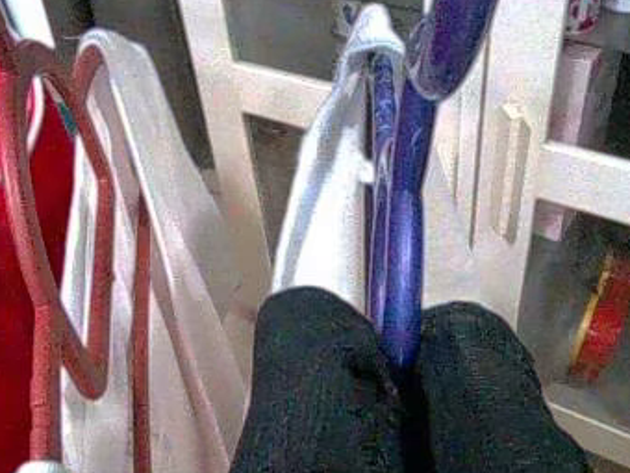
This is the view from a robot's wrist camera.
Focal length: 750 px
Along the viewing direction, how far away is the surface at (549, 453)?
~2.6 in
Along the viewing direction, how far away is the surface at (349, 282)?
~4.5 in
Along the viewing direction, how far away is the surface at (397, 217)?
~3.6 in
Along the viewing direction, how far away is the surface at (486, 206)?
~31.4 in
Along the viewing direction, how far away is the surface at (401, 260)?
~3.5 in
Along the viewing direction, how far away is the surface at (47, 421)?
~5.9 in
